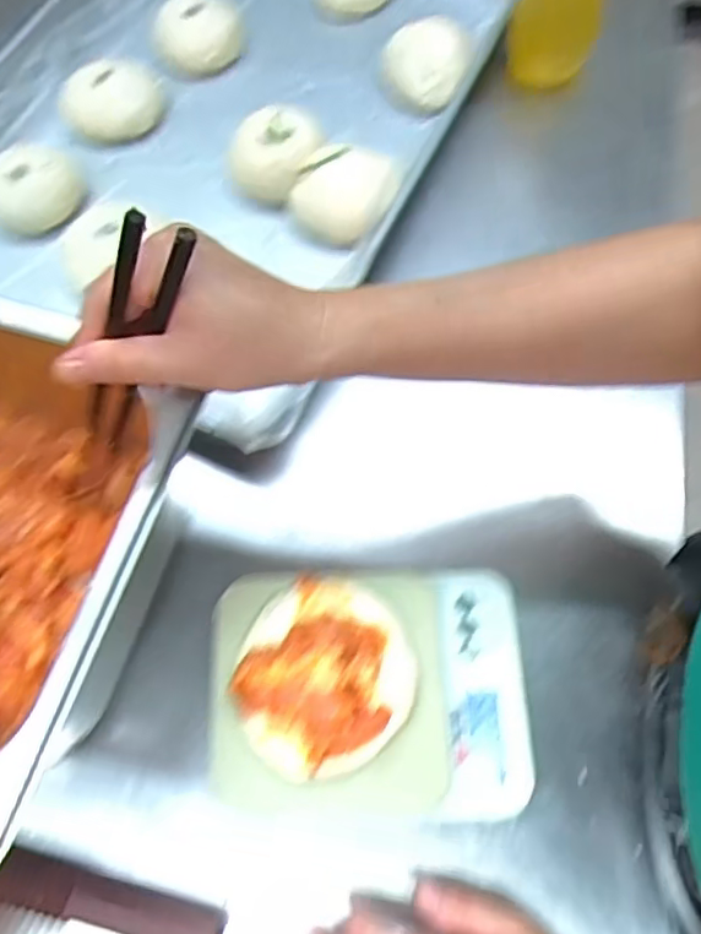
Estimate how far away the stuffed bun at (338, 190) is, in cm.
59.4
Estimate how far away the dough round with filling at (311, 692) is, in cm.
40.7
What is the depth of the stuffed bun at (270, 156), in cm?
61.4
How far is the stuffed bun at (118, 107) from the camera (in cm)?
68.3
